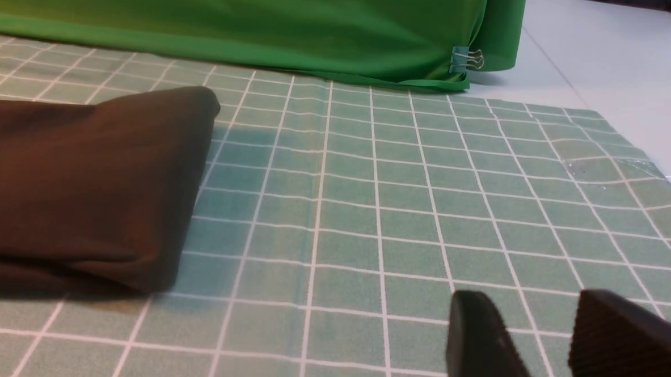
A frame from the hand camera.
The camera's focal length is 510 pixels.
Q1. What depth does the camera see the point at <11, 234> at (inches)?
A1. Seen from the camera, the point at <11, 234> lies at a depth of 12.3 inches.

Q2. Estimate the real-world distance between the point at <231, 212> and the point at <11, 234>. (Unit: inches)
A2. Between the point at <231, 212> and the point at <11, 234>, the distance is 5.7 inches.

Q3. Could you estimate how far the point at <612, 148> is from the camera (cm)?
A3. The point at <612, 148> lies at roughly 54.6 centimeters from the camera.

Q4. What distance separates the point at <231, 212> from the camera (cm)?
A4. The point at <231, 212> appears at a camera distance of 40.5 centimeters.

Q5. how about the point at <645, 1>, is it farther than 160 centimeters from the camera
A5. no

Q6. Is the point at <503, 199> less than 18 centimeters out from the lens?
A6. no

